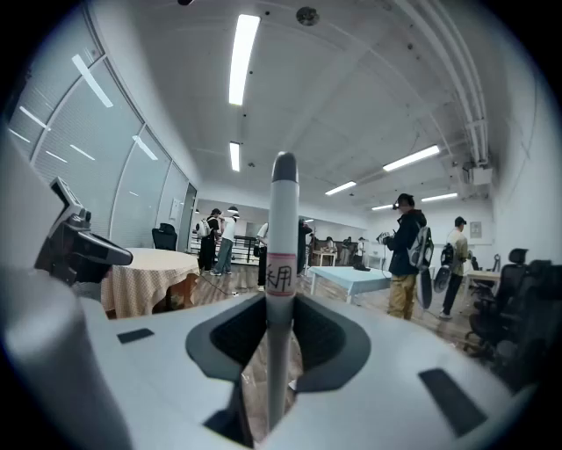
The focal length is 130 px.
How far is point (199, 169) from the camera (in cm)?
351.3
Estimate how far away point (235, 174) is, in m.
4.43
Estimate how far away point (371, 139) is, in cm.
250.6
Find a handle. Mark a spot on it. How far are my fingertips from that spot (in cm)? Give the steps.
Where the fingertips would meet: pixel (274, 290), depth ~ 10.7 cm
Handle: pixel (283, 221), depth ~ 9.8 cm
Forward = object depth - fingertip depth = 9.8 - 10.7 = -0.9 cm
Right of the fingertips ~ 0.7 cm
Down from the fingertips ~ -5.8 cm
Straight-line distance = sqrt(forward**2 + right**2 + down**2) = sqrt((-0.9)**2 + 0.7**2 + (-5.8)**2) = 5.9 cm
